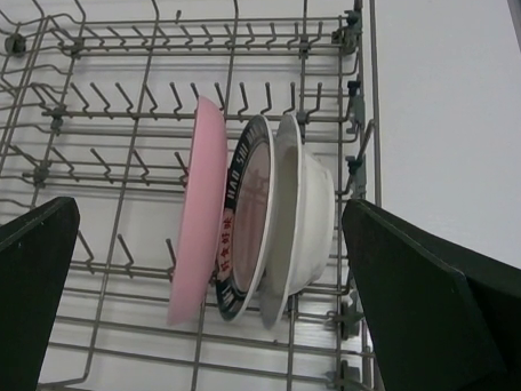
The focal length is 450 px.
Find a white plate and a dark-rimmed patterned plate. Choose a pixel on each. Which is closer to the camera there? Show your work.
White plate: pixel (297, 206), depth: about 30.4 cm
Dark-rimmed patterned plate: pixel (248, 206), depth: about 37.9 cm
Comparison: 30.4 < 37.9
Closer to the camera: white plate
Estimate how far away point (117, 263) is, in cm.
51.0
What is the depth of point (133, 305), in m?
0.485
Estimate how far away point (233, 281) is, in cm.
38.4
